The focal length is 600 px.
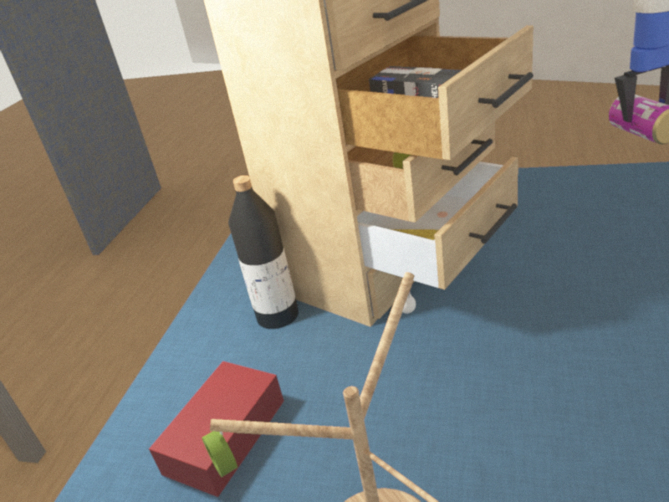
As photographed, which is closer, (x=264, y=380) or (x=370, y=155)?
(x=264, y=380)

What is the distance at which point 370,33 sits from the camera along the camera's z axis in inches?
36.09

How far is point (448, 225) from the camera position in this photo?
95.9cm

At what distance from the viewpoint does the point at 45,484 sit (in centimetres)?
194.0

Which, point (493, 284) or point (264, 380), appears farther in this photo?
point (493, 284)

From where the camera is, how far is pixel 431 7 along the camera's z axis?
3.402 feet

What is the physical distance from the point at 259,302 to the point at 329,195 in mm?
272

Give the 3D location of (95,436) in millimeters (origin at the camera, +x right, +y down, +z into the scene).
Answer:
(-832, 646, 2080)

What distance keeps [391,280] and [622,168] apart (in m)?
0.76

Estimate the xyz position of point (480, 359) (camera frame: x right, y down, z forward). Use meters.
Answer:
(0.252, 0.187, 1.031)

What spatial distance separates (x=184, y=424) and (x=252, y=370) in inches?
5.53

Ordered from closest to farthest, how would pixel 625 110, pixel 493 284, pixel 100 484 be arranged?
pixel 100 484, pixel 625 110, pixel 493 284

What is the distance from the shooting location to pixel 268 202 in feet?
3.73

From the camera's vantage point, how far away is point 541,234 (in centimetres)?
131.5

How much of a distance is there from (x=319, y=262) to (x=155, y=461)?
1.472 ft

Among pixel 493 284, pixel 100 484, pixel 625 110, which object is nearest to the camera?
pixel 100 484

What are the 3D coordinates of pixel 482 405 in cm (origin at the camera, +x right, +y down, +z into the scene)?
(23.6, 24.5, 94.7)

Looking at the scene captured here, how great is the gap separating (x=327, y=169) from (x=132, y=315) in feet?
6.33

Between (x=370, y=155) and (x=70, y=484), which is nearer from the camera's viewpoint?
(x=70, y=484)

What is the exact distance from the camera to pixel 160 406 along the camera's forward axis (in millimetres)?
1057

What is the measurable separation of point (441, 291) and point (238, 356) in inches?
16.59

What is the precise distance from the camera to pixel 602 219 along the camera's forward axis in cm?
132.7

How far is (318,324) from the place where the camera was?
1.18 m
